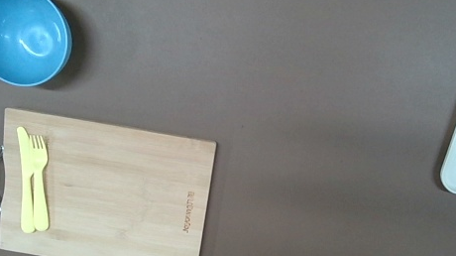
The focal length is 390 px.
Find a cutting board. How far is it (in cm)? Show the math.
Position in the image: (128, 188)
Edge pixels: (5, 179), (205, 211)
Size in pixels = sqrt((205 - 5)^2 + (211 - 179)^2) = 203 px
Physical size ≈ 32.6 cm
Distance from the camera = focal length * physical size / size in pixels = 390 * 32.6 / 203 = 62.6 cm
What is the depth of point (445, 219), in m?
0.630
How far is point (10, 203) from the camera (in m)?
0.620
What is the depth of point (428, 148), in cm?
60.9
